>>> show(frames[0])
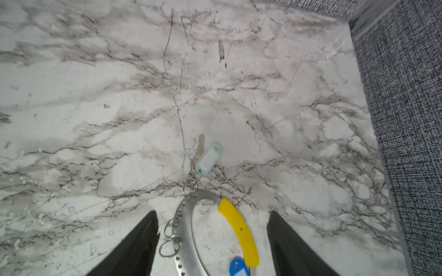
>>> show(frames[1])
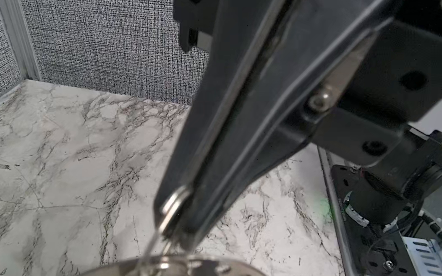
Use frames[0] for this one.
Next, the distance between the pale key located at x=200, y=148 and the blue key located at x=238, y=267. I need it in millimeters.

The real-world distance between the pale key located at x=200, y=148 and the blue key located at x=238, y=267 is approximately 145 mm.

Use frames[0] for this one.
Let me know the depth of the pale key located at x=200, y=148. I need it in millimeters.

The camera sees the pale key located at x=200, y=148 at a depth of 224 mm.

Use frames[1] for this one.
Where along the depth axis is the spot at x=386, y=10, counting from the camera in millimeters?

The range from the camera to the spot at x=386, y=10 is 76 mm.

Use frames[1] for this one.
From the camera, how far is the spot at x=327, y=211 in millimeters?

The spot at x=327, y=211 is at a depth of 465 mm.

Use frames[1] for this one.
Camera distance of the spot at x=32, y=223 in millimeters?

The spot at x=32, y=223 appears at a camera distance of 352 mm.

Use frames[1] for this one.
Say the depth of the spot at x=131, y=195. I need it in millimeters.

The z-distance from the camera to the spot at x=131, y=195 is 424 mm.

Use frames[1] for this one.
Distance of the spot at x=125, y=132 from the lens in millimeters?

The spot at x=125, y=132 is at a depth of 549 mm.

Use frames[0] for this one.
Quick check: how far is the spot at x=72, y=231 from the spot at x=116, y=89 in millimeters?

The direct distance between the spot at x=72, y=231 and the spot at x=116, y=89 works out to 177 mm.

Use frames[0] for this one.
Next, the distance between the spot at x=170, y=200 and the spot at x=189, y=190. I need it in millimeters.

The Euclidean distance from the spot at x=170, y=200 to the spot at x=189, y=190 measures 27 mm.

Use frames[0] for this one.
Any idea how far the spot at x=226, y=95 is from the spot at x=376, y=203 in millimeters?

A string stretched from the spot at x=226, y=95 to the spot at x=376, y=203 would measure 282 mm.

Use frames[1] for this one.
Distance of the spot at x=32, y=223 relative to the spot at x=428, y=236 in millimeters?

The spot at x=428, y=236 and the spot at x=32, y=223 sit about 577 mm from each other.

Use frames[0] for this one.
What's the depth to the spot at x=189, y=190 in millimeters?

Measured from the camera, the spot at x=189, y=190 is 206 mm away.

